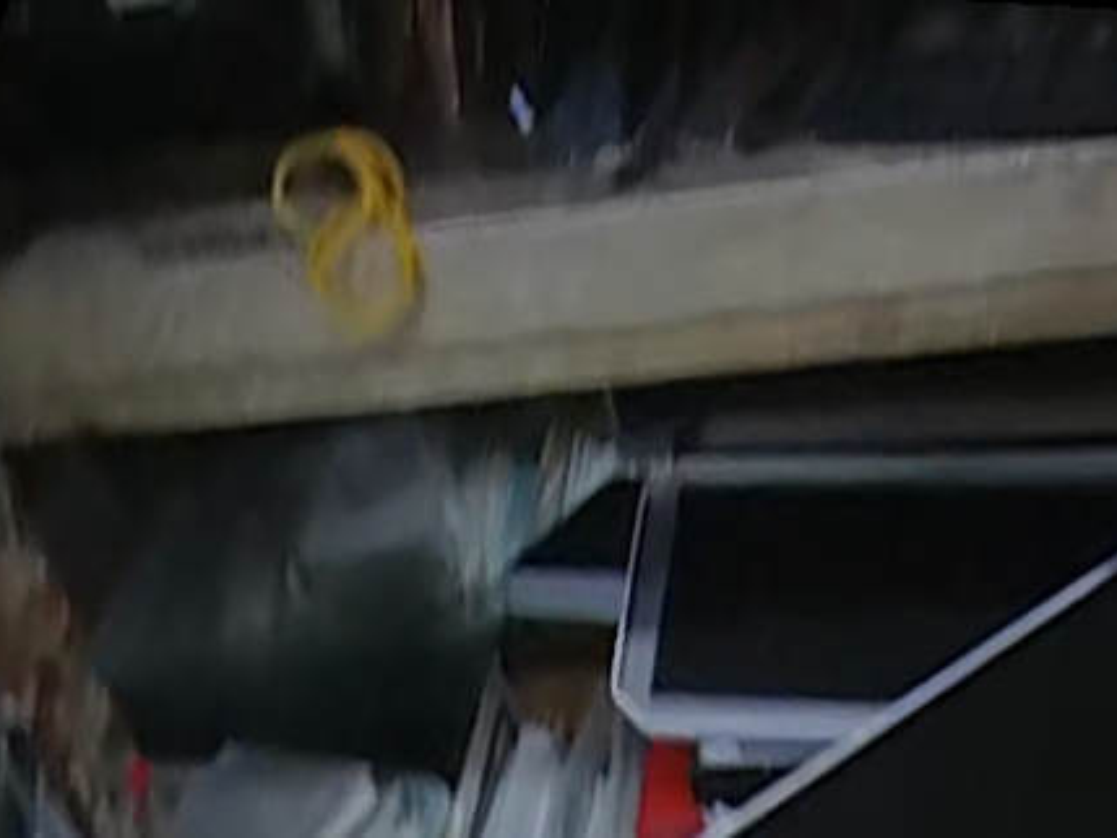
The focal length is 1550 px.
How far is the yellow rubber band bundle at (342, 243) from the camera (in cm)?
31.1
